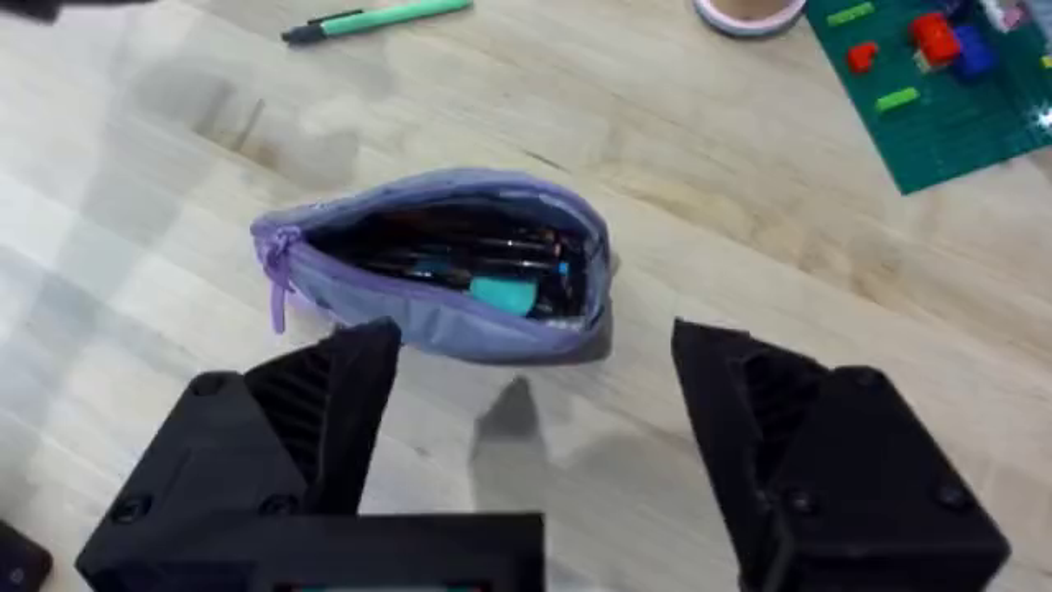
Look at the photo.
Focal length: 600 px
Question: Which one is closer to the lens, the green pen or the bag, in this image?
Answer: bag

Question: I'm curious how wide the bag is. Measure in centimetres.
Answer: 9.6

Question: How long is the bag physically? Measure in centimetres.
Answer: 19.1

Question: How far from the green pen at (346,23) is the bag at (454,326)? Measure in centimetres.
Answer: 27.5

